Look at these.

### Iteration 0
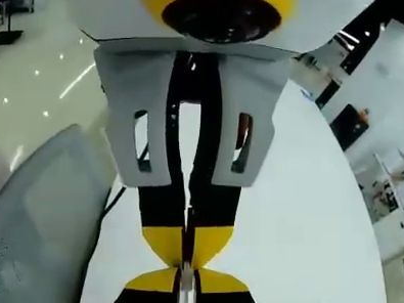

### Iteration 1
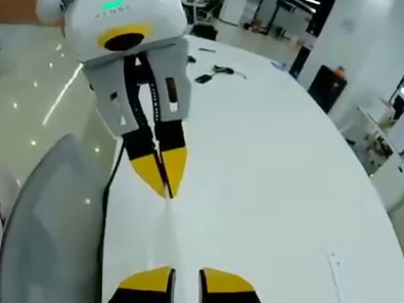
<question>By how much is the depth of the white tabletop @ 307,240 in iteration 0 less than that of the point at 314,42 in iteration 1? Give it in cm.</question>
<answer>230.3</answer>
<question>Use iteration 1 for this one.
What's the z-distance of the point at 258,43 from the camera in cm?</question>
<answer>499.6</answer>
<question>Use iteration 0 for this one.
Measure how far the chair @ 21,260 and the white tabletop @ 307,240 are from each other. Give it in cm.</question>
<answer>67.6</answer>
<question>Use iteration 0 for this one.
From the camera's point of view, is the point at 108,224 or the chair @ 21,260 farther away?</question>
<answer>point at 108,224</answer>
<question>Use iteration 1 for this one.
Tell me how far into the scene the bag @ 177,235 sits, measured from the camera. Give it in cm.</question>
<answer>42.0</answer>
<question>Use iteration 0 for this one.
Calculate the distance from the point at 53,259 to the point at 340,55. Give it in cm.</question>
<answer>634.5</answer>
